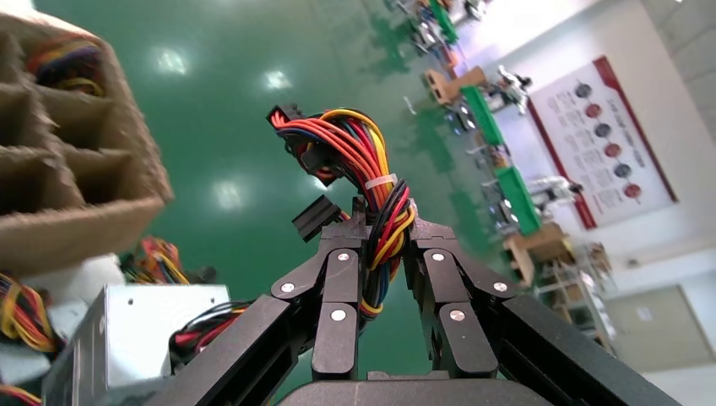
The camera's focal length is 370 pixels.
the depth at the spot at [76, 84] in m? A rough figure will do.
0.49 m
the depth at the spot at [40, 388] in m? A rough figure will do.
0.35 m
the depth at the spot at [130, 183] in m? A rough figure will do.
0.52 m
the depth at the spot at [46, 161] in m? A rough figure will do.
0.43 m
